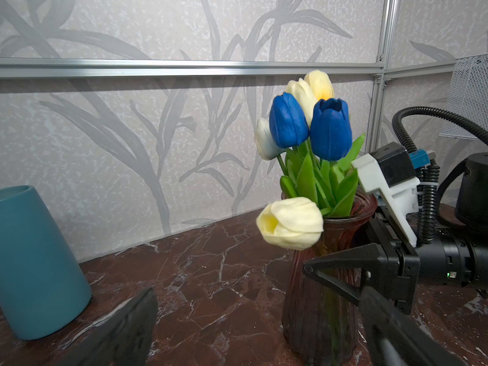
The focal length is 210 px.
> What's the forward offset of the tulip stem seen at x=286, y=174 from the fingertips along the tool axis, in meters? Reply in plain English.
The along-axis distance from the fingertips to the tulip stem seen at x=286, y=174 works out to 0.129 meters.
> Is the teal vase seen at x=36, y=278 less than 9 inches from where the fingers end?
No.
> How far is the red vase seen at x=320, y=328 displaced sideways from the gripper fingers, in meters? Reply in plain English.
For the fingers to line up with the red vase seen at x=320, y=328, the hand should shift 0.074 meters to the right.
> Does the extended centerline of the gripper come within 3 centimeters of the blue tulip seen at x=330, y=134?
No.
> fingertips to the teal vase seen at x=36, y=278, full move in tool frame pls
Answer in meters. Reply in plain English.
The fingertips will meet the teal vase seen at x=36, y=278 after a gripper-frame move of 0.326 meters to the left, 0.167 meters down and 0.147 meters forward.
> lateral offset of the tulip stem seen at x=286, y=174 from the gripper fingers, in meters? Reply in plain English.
Compared with the fingertips, the tulip stem seen at x=286, y=174 sits off to the side by 0.029 meters to the right.
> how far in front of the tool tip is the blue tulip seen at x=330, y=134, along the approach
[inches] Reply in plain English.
To be level with the blue tulip seen at x=330, y=134, the gripper must still advance 3.7 inches.
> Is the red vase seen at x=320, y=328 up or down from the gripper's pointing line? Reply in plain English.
For pointing at the red vase seen at x=320, y=328, the required vertical shift in gripper coordinates is down.
